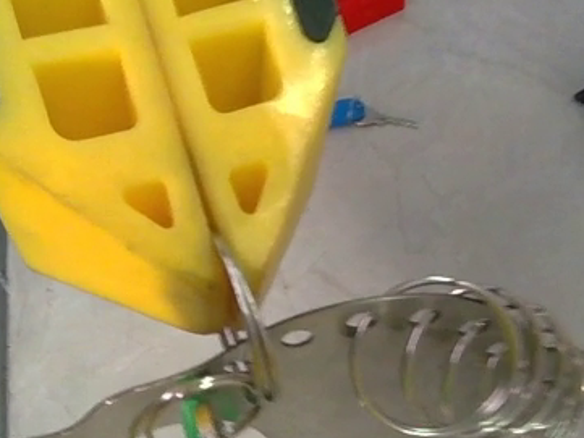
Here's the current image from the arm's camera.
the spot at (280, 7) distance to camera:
8.4 centimetres
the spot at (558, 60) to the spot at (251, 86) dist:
39.3 centimetres
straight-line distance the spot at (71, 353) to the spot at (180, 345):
5.8 centimetres
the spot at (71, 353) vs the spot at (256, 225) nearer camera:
the spot at (256, 225)
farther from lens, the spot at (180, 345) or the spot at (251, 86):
the spot at (180, 345)
